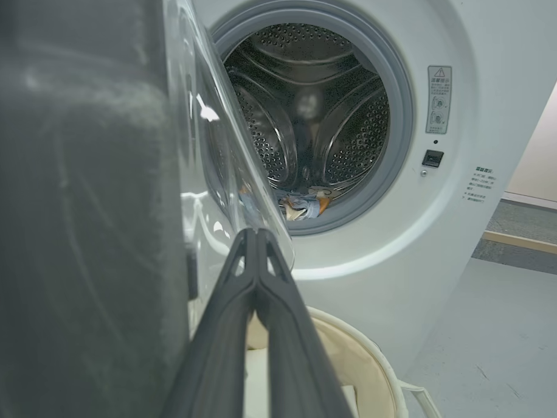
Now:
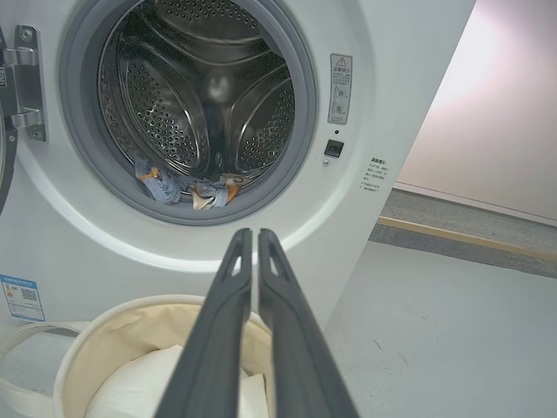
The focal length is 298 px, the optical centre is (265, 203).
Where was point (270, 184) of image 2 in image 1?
[364, 196]
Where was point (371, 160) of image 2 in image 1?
[476, 169]
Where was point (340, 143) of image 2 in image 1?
[439, 153]
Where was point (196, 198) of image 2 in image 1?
[289, 210]
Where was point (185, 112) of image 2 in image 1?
[275, 130]
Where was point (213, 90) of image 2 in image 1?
[302, 108]
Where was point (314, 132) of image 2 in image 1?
[411, 143]
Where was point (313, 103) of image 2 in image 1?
[409, 115]
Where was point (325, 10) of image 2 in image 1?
[421, 24]
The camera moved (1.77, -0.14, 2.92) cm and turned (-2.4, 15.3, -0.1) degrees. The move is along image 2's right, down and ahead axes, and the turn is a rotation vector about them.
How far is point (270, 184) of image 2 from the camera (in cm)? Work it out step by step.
Match in image 1: (364, 196)
Lens distortion: small
Without the rotation = (364, 196) rotated by (2.4, -15.3, 0.1) degrees = (281, 184)
Shift in x = 281 - 270 = 11 px
Pixels from centre = 281 - 265 = 16 px
Depth = (focal length × move right - pixels from centre × move ahead) / shift = (298 × 1.77 - 16 × 2.92) / 11 = (527.46 - 46.72) / 11 = 480.74 / 11 = 43.7 cm
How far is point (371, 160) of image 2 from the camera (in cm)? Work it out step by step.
Match in image 1: (476, 169)
Lens distortion: small
Without the rotation = (476, 169) rotated by (2.4, -15.3, 0.1) degrees = (374, 162)
Shift in x = 374 - 371 = 3 px, too small to triangulate
Depth by eye ≈ 40.7 cm
